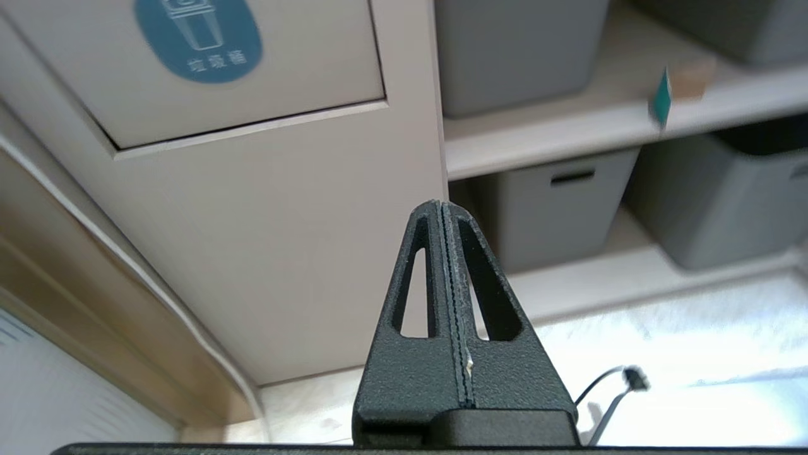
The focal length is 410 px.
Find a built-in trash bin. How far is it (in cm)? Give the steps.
Location: (303, 56)
Endpoints: (59, 74), (380, 74)
Span in pixels = 380 - 59 = 321 px
Real span ≈ 30.0 cm
Distance from the camera = focal length × real span / span in pixels = 410 × 30.0 / 321 = 38.3 cm
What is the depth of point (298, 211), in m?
0.521
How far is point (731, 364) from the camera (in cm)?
74.3
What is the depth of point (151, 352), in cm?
62.9
